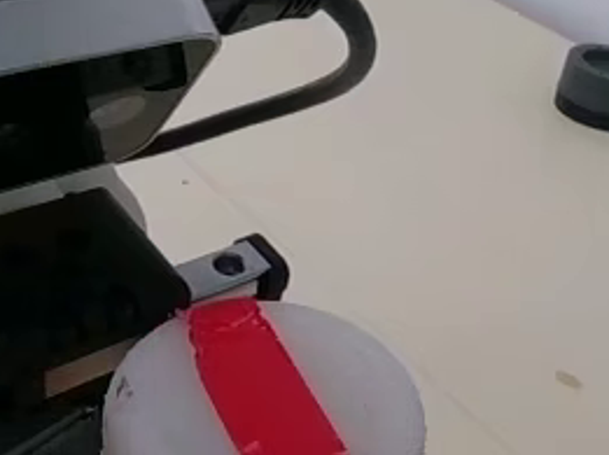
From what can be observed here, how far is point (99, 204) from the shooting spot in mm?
171

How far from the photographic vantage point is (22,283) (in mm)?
153

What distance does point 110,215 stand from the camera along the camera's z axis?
0.17m

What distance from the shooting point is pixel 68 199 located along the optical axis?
0.17 meters

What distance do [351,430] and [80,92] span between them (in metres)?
0.06

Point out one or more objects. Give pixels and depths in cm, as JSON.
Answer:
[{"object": "white cap", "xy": [367, 407], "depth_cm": 11.8}]

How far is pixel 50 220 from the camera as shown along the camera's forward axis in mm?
165

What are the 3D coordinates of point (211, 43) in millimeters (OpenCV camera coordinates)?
(-12, -24, 128)

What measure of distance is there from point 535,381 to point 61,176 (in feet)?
0.89

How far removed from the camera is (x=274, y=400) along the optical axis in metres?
0.12

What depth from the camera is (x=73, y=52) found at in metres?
0.12

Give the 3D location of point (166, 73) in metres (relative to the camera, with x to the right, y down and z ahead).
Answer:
(-0.019, -0.021, 0.132)

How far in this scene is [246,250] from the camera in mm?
176

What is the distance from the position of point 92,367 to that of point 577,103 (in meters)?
0.53

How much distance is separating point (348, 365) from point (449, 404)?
0.26 meters
